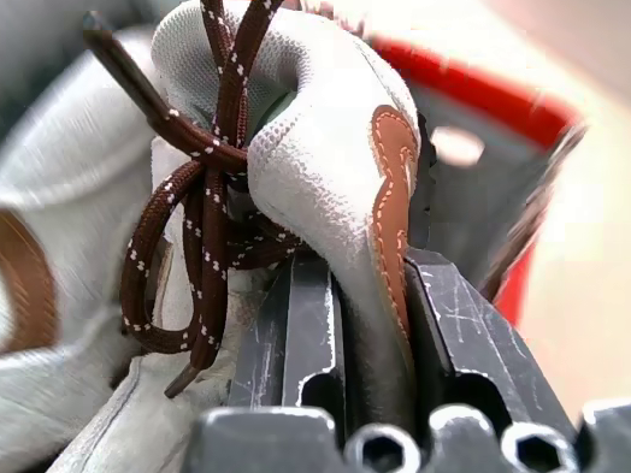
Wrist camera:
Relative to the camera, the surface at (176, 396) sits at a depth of 96 mm.
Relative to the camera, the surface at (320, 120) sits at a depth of 77 mm.
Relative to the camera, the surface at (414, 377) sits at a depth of 69 mm.
